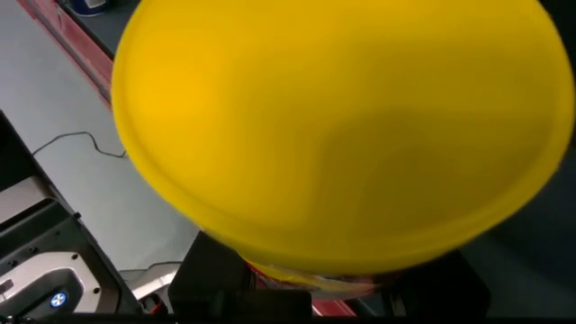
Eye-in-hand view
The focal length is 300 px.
Point (57,80) and point (111,39): which of them is farther from the lens?
point (57,80)
Tell me whether point (84,198) is closer to the camera than point (490,278). True or false?
false
If I'm looking through this camera, how far away is point (114,146)? Report lengths in metres.
1.40
Assess if point (127,222) is at a larger distance from the camera than point (76,39). True or false?
true
If you measured straight from point (114,146) to point (127,222) with a ruler, what would you get? Report lengths in metres.
0.39
How much distance lies between point (111,39) and point (490,278), point to point? Report lengths in metres.
0.53
Find the distance between point (57,80) and point (84,198). Report lengths in metres.
0.70
